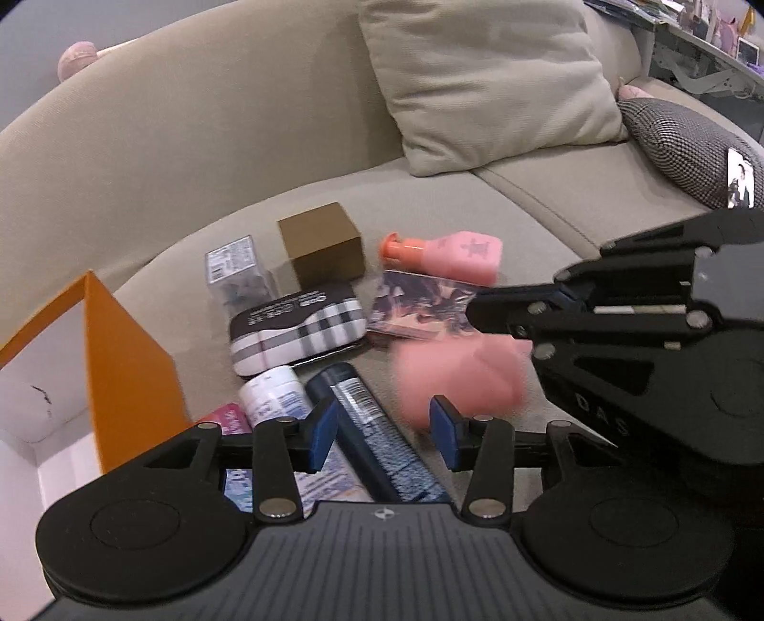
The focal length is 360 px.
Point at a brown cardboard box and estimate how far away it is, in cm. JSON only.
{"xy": [322, 240], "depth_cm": 26.0}
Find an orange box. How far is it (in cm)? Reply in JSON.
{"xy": [91, 393], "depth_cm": 11.8}
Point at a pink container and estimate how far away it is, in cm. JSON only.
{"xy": [478, 371], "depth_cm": 18.1}
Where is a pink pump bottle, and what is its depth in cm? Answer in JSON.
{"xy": [468, 257], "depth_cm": 24.7}
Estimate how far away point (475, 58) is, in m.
0.339
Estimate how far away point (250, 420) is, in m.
0.205
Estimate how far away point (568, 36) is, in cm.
35.3
